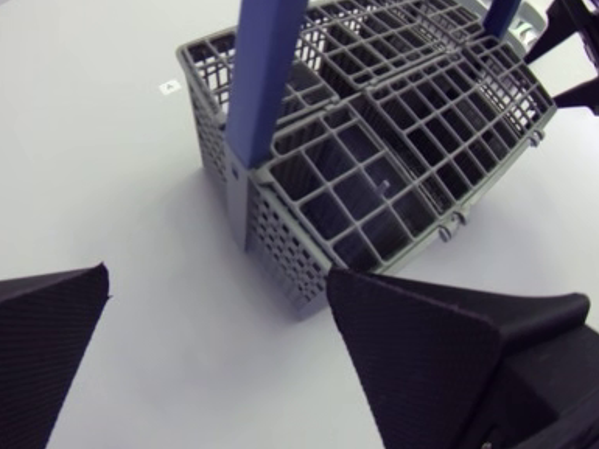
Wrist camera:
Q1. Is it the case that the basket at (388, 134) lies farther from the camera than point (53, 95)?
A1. no

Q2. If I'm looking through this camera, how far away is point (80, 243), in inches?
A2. That's 8.9 in.

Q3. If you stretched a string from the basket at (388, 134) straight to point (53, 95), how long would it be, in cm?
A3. 31.4 cm or so.

